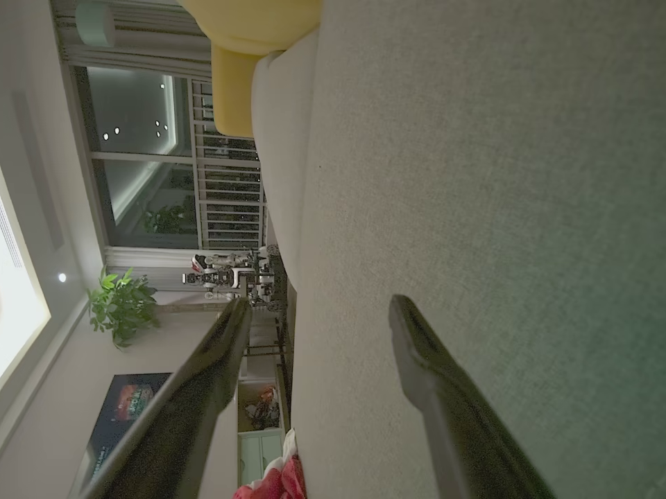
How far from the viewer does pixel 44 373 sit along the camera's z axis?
2981mm

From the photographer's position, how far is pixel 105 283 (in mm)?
3651

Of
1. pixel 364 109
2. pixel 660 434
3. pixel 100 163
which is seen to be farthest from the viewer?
pixel 100 163

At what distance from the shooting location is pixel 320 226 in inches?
12.46

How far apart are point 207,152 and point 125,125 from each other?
86.8 centimetres

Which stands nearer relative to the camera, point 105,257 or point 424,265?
point 424,265

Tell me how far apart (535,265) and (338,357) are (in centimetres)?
19.1

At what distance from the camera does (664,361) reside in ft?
0.285

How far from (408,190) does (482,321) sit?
0.071 m

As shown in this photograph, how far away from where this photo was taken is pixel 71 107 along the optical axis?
3012mm

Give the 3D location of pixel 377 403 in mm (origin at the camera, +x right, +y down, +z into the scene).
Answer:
(27, 96, 217)

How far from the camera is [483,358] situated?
0.138m

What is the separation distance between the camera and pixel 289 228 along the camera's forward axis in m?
0.762

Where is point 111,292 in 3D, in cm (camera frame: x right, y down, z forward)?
(-235.5, 45.8, 354.0)

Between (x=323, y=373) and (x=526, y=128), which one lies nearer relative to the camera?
(x=526, y=128)

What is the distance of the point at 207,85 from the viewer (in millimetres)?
3483

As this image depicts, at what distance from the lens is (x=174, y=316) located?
374.6 centimetres

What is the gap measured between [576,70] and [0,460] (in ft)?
12.125

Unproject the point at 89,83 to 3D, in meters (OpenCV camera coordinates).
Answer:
(-2.395, -1.642, 3.226)

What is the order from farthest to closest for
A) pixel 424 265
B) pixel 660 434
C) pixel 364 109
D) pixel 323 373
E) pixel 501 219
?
1. pixel 323 373
2. pixel 364 109
3. pixel 424 265
4. pixel 501 219
5. pixel 660 434

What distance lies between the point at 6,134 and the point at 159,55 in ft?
4.771

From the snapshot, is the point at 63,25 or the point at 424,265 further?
the point at 63,25

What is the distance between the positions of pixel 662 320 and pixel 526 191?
0.049 meters
